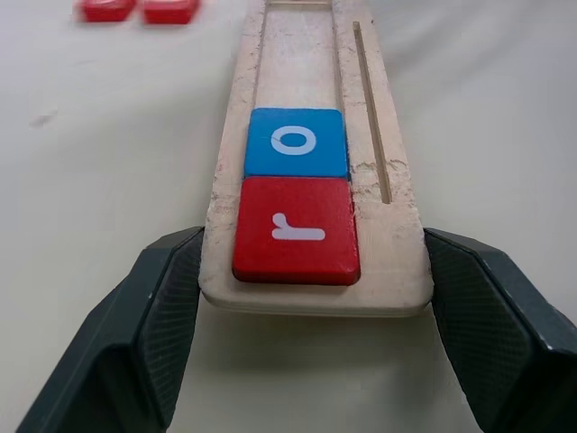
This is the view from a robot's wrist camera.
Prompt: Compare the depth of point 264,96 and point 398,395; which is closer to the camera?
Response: Point 398,395.

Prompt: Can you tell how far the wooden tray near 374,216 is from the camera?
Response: About 0.096 metres.

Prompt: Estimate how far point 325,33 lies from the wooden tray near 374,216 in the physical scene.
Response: About 0.100 metres.

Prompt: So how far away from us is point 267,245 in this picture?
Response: About 0.082 metres.

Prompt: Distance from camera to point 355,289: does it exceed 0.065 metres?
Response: Yes.

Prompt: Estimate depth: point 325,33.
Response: About 0.155 metres.

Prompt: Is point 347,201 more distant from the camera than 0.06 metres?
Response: Yes.

